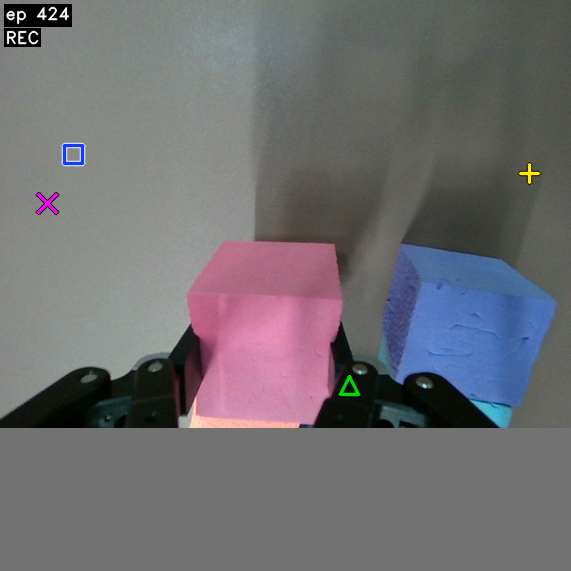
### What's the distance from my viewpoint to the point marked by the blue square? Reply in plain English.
Relative to the camera, the point marked by the blue square sits at a depth of 21.5 centimeters.

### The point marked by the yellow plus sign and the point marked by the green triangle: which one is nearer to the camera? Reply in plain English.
Of the two, the point marked by the yellow plus sign and the point marked by the green triangle, the one nearest the camera is the point marked by the green triangle.

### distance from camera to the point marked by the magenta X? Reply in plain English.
In this image, the depth of the point marked by the magenta X is roughly 22.5 centimeters.

